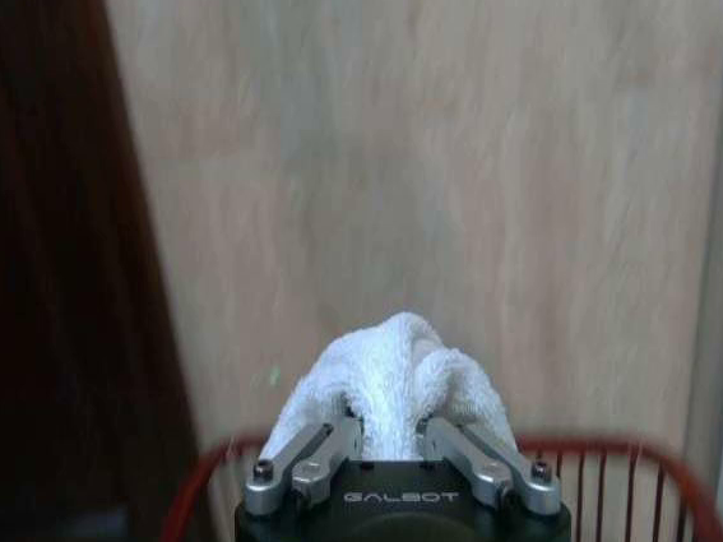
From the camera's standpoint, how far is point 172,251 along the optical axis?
0.424m

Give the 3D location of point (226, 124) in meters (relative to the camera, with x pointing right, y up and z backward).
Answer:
(-0.127, 0.104, -0.392)

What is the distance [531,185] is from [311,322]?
0.238m

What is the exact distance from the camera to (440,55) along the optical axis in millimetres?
368

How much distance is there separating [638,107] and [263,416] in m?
0.432

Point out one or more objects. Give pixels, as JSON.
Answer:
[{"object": "white towel", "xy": [388, 371]}]

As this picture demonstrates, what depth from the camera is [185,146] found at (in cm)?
39.9

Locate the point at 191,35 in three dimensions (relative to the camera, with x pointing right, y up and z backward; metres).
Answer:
(-0.153, 0.160, -0.377)

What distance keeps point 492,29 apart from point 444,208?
0.124 metres

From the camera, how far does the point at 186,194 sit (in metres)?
0.409

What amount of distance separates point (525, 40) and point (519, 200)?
106mm

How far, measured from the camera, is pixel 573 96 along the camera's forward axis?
0.367m

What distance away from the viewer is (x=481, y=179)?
0.390 meters

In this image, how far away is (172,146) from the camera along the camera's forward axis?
0.399m

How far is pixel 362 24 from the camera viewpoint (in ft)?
1.204
